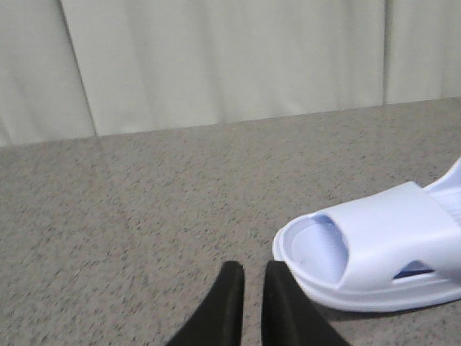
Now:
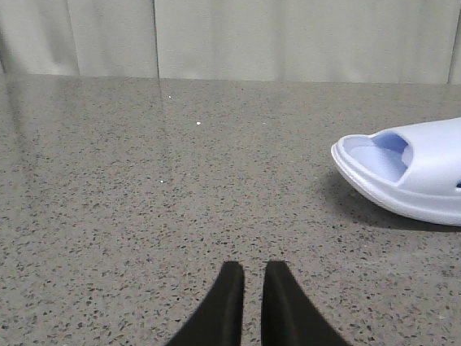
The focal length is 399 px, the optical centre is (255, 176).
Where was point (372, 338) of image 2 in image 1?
out of view
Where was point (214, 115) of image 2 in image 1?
[158, 183]
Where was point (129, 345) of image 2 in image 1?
out of view
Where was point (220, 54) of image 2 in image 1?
[157, 105]
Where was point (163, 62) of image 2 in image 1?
[99, 121]
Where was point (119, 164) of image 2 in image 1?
[63, 276]
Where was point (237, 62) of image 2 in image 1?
[176, 111]
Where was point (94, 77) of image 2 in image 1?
[28, 146]
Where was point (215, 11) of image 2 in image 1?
[144, 66]
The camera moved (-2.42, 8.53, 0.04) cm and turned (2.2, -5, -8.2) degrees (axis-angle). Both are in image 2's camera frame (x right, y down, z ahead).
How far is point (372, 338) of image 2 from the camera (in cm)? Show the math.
In image 1: out of view, so can't triangulate
Estimated depth ≈ 19.1 cm
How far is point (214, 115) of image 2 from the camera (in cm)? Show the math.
In image 1: (158, 183)
Lens distortion: small
With the camera's turn undone = (158, 183) rotated by (-2.2, 5, 8.2) degrees = (193, 187)
Parallax in y = 187 − 115 = 72 px
Pixels from centre = 187 − 176 = 11 px
Depth = (focal length × move down − pixels from centre × move ahead) ÷ parallax = (399 × 8.53 − 11 × 0.04) ÷ 72 = (3403.47 − 0.44) ÷ 72 = 3403.03 ÷ 72 = 47.3 cm
